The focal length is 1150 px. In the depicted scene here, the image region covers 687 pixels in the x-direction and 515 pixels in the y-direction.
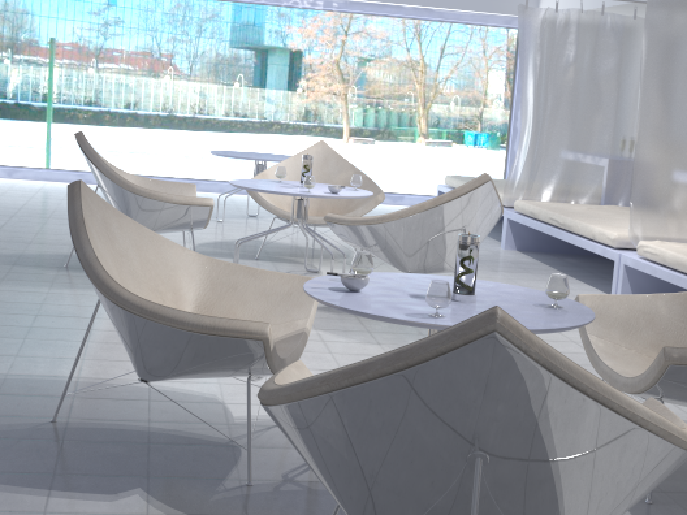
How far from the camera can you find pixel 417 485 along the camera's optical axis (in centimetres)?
214

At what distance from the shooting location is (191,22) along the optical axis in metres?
12.7

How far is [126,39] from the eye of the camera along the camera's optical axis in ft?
41.4

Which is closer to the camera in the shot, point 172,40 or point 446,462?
point 446,462

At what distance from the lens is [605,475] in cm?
210

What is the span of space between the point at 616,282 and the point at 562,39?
268 centimetres

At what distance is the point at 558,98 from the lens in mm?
8788

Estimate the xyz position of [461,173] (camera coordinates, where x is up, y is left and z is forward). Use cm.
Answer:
(98, -138, 1347)

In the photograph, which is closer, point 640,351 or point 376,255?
point 640,351

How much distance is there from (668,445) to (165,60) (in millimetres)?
11228

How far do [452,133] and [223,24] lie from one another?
292 cm

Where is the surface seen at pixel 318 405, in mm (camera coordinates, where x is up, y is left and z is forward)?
(-268, 46, 2114)

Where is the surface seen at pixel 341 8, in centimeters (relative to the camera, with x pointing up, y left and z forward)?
(247, 2, 1133)

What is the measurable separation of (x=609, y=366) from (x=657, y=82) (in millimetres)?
3344

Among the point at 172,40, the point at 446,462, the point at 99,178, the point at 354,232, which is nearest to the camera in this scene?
the point at 446,462

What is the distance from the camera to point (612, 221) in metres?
7.48

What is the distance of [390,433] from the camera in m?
2.07

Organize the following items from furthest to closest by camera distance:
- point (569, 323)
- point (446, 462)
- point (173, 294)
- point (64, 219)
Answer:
point (64, 219) → point (173, 294) → point (569, 323) → point (446, 462)

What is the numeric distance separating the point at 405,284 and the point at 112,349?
1.61 m

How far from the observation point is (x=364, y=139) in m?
13.2

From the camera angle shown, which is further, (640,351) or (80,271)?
(80,271)

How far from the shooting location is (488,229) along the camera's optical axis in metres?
5.96

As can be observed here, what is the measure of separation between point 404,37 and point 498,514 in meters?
11.4
